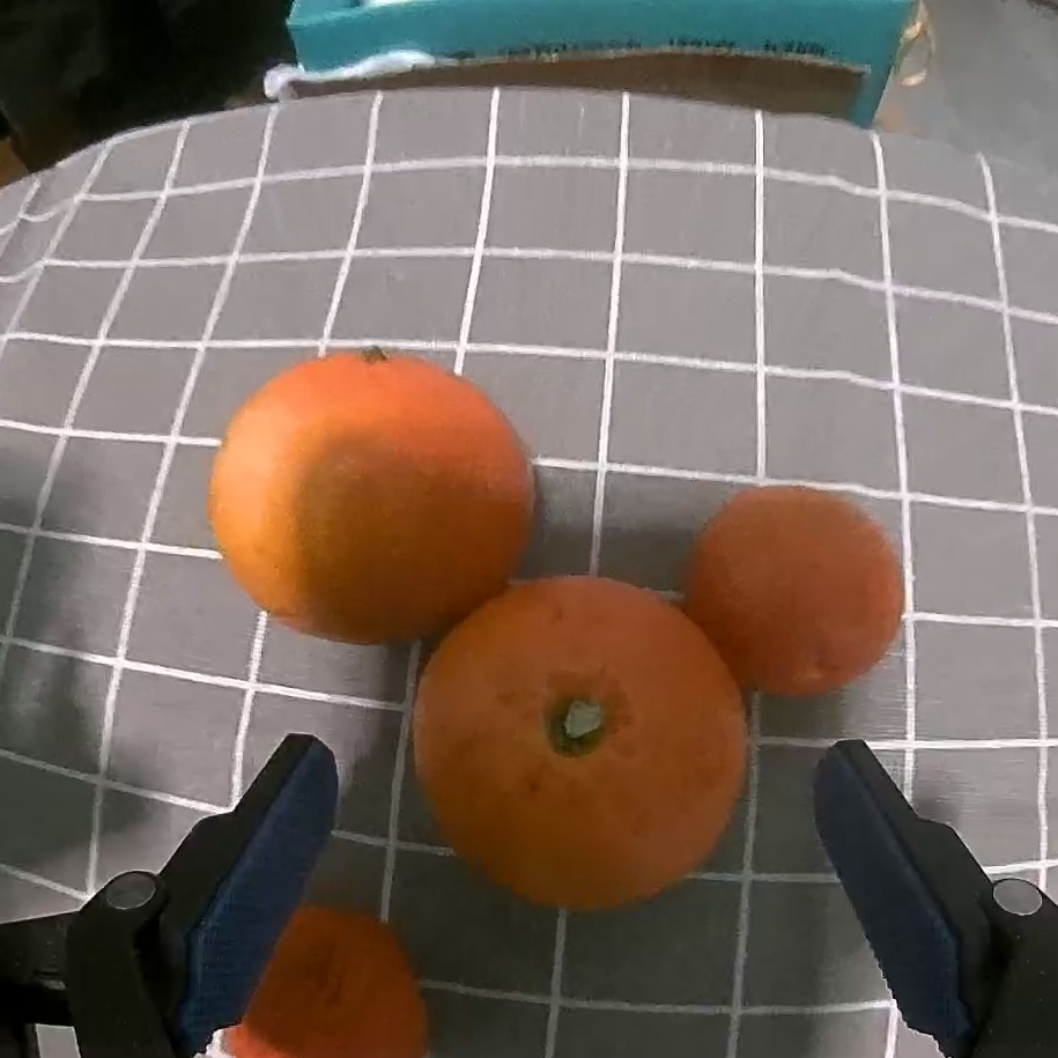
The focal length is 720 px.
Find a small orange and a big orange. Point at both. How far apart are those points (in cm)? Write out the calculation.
Small orange: pixel (796, 587), depth ~ 12.9 cm
Big orange: pixel (370, 495), depth ~ 11.7 cm
Difference across the image ~ 7.8 cm
Depth difference = 12.9 - 11.7 = 1.2 cm
Distance = sqrt(difference across the image**2 + depth difference**2) = sqrt(7.8**2 + 1.2**2) = 7.9 cm
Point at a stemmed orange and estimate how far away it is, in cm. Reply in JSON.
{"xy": [578, 741], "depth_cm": 10.8}
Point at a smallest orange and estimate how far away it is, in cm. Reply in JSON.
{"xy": [333, 1013], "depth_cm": 10.3}
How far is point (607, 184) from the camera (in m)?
0.190
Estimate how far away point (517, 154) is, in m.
0.192
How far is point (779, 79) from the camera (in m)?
0.329
